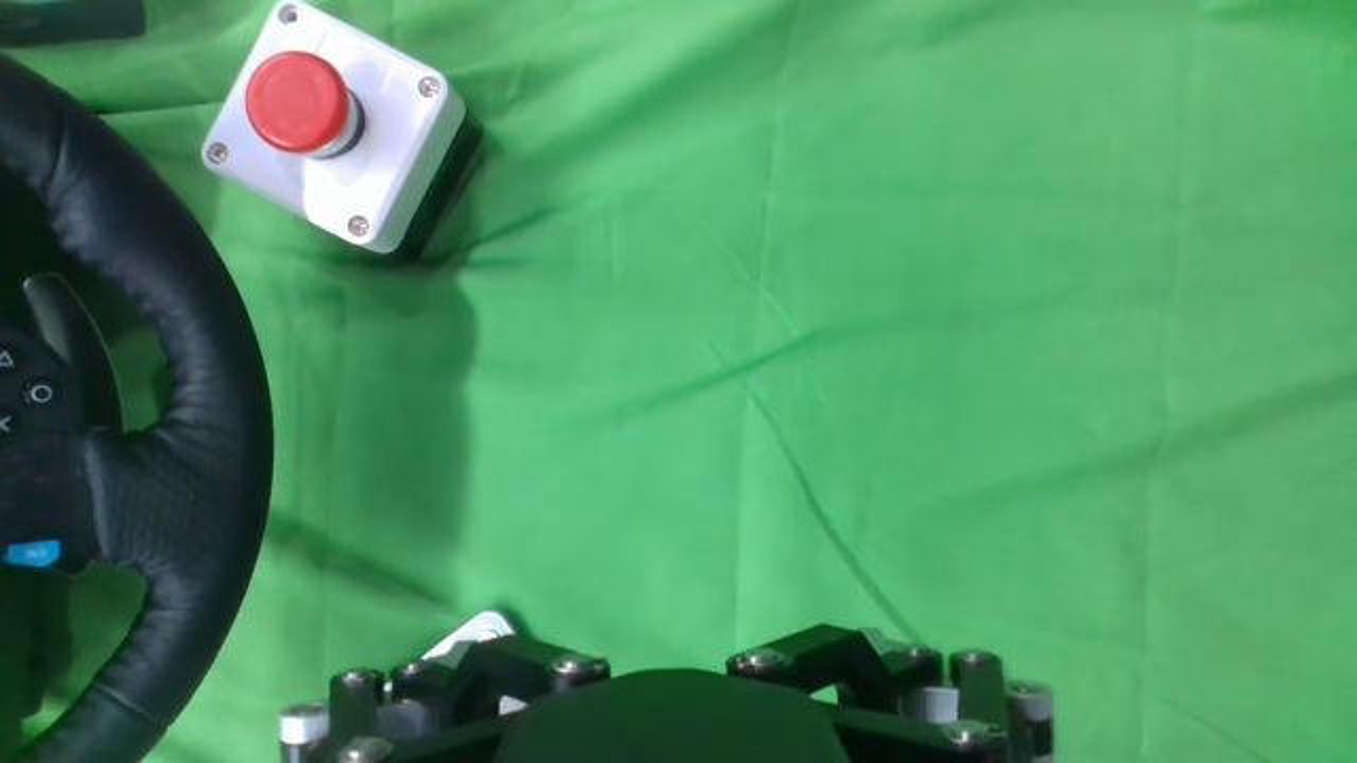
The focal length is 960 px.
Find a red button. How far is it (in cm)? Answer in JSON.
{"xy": [293, 92], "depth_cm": 32.9}
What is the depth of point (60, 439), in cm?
31.2
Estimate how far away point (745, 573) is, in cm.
42.8
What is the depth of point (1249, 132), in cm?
43.1
